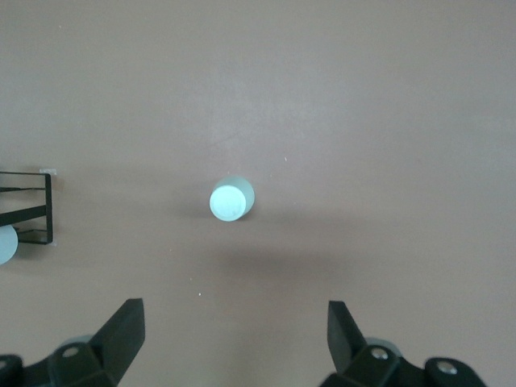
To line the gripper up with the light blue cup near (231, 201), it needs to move 30 mm left.
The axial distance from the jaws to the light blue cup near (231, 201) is 322 mm.
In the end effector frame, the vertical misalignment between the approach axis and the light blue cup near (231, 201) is 13 mm up.
